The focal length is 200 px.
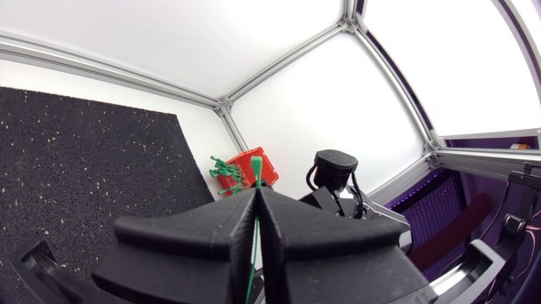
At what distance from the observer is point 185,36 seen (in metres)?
0.460

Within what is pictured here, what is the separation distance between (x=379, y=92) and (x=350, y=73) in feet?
0.508

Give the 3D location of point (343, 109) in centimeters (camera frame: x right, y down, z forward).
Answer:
(31.6, -17.6, 81.1)

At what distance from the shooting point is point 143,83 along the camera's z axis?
0.467 m

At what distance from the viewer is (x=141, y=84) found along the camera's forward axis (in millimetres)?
472

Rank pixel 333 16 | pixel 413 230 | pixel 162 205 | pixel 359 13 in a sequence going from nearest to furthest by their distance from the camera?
pixel 162 205 → pixel 359 13 → pixel 333 16 → pixel 413 230

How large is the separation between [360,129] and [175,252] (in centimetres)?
87.0

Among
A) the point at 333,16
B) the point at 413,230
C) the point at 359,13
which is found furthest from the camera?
the point at 413,230

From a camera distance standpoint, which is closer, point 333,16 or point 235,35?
point 235,35

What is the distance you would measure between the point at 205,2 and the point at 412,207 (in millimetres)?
2887

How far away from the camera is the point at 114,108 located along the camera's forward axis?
0.349 meters

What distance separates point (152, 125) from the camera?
45.7cm

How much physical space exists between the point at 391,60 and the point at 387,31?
181 mm

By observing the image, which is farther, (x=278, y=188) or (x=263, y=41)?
(x=278, y=188)

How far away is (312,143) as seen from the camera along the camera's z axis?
85.5cm

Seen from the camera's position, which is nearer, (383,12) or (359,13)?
(383,12)

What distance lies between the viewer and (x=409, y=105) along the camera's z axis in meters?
0.702

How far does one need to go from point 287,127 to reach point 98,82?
0.738 metres

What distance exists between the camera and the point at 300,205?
0.068 m

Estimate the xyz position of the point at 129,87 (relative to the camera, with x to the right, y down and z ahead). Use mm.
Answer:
(-391, -174, 441)

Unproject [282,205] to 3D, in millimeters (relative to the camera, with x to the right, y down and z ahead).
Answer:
(4, 19, 68)

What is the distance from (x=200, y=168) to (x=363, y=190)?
0.662 metres

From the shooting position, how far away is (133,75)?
0.426m
